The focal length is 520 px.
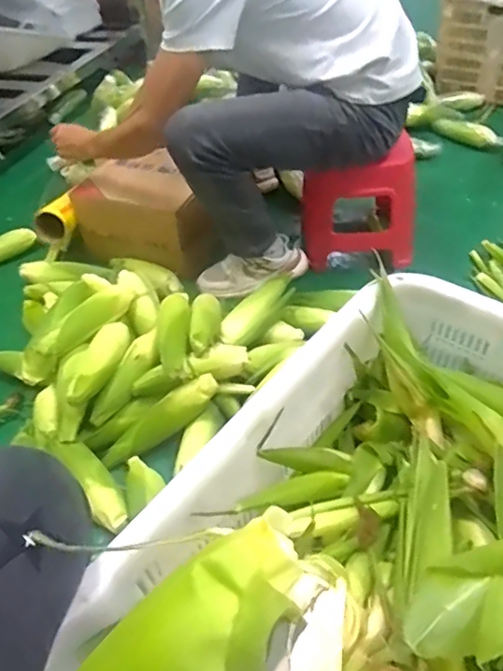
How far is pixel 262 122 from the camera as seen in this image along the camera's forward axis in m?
0.936

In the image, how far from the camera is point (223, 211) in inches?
41.34

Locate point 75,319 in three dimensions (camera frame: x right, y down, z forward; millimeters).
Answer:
(-346, -32, 1019)

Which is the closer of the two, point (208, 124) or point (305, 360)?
point (305, 360)

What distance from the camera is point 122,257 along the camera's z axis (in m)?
1.380

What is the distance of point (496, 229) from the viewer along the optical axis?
144.3 cm

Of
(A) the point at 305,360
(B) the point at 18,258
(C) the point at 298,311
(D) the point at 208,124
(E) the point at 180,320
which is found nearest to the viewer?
(A) the point at 305,360

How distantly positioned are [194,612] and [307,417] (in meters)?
0.497

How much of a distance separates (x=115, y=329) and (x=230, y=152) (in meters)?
0.414

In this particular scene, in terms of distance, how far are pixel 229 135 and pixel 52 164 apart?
1.042 m

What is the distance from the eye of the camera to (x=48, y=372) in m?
1.023

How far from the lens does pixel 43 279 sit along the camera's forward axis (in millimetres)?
1331

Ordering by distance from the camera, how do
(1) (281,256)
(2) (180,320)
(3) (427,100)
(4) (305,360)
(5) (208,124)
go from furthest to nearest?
(3) (427,100) > (1) (281,256) > (2) (180,320) > (5) (208,124) > (4) (305,360)

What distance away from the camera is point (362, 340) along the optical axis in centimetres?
73.1

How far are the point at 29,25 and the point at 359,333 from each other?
2.123 metres

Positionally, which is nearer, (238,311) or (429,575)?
(429,575)

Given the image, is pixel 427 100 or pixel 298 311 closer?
pixel 298 311

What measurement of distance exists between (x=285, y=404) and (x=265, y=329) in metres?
0.474

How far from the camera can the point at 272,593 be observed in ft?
0.746

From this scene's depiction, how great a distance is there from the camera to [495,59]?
1.816 meters

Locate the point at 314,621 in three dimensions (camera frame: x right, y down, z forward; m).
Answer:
(0.029, 0.130, 0.236)

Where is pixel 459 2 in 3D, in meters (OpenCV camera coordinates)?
(0.717, -1.149, 1.790)

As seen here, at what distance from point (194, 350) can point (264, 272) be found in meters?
0.375
